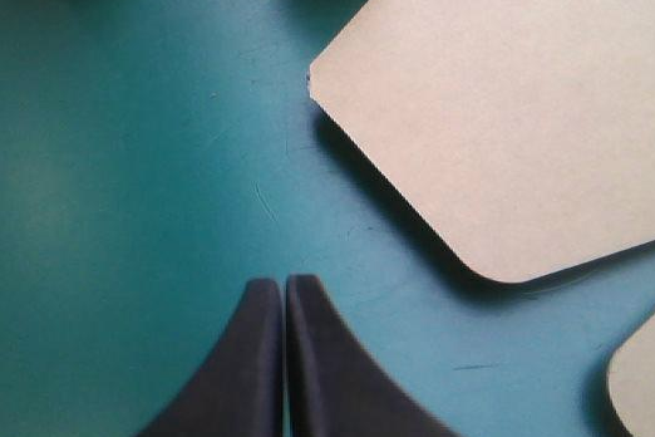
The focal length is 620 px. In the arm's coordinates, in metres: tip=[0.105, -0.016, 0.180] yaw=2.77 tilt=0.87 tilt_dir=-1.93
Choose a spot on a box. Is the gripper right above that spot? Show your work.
Box: pixel (531, 102)
Spot straight below the gripper: (288, 405)
Offset right in the picture ≈ 0.106 m
Offset up in the picture ≈ 0.115 m
Picture right, in the arm's axes = (cos(yaw), sin(yaw)) = (cos(2.77), sin(2.77)) = (-0.932, 0.363)
Picture up, in the arm's axes = (-sin(yaw), cos(yaw)) = (-0.363, -0.932)
Move = offset right × picture right + offset up × picture up = 0.106 × (-0.932, 0.363) + 0.115 × (-0.363, -0.932) = (-0.141, -0.069) m
Goal = tip + move = (0.105, -0.016) + (-0.141, -0.069) = (-0.036, -0.085) m
Length of the move = √((-0.141)² + (-0.069)²) = 0.157 m
Lined up (within 0.02 m)? 0.157 ≥ 0.02, so no
